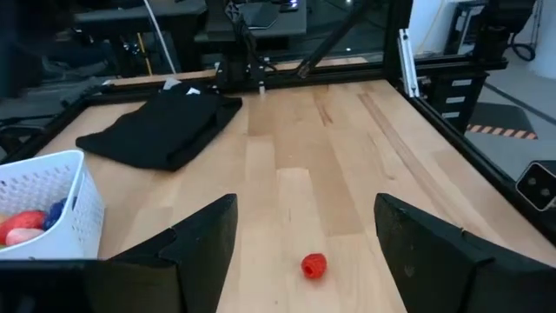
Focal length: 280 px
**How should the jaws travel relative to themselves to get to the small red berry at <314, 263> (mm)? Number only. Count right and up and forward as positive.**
(+22, -132, +124)

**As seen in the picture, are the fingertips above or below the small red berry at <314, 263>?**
above

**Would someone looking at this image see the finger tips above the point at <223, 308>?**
yes

